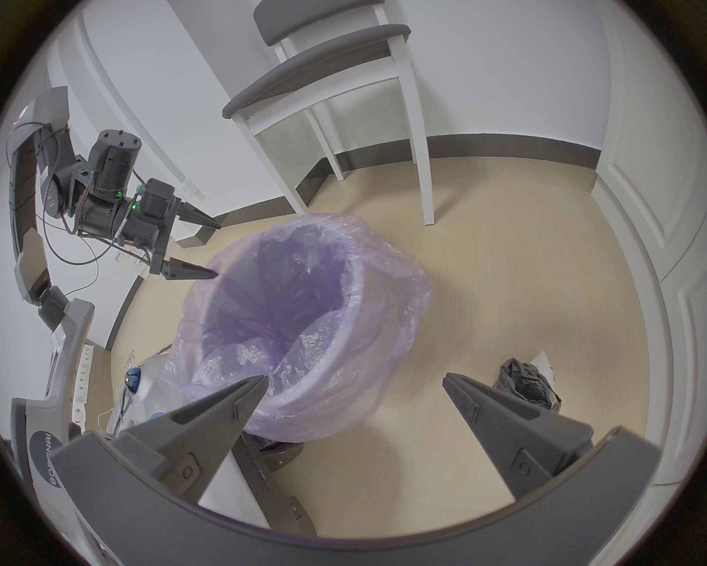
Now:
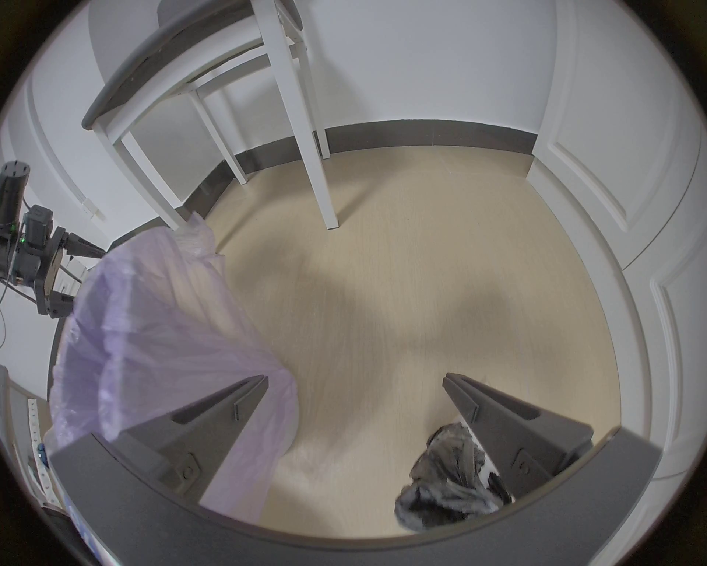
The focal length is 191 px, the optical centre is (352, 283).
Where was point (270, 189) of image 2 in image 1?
[368, 186]
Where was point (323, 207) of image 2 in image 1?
[426, 207]
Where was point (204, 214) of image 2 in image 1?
[307, 203]
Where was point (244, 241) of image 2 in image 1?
hidden
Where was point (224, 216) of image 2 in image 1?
[327, 206]
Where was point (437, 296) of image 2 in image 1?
[510, 284]
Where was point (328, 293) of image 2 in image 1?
[428, 273]
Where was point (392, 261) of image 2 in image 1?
[477, 255]
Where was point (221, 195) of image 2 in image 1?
[320, 188]
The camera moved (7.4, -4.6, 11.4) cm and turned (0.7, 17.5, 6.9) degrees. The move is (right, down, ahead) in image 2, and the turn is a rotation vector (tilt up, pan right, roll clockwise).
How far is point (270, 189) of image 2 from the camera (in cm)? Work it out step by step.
Match in image 1: (368, 186)
Lens distortion: too large to triangulate
Estimated depth ≈ 54.2 cm
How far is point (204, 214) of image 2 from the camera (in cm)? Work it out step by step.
Match in image 1: (307, 203)
Lens distortion: too large to triangulate
Estimated depth ≈ 54.5 cm
